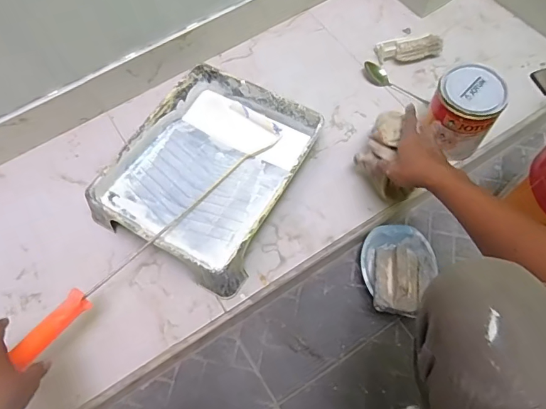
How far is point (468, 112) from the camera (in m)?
0.701
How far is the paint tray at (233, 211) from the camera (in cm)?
77.2
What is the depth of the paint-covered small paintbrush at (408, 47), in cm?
88.1
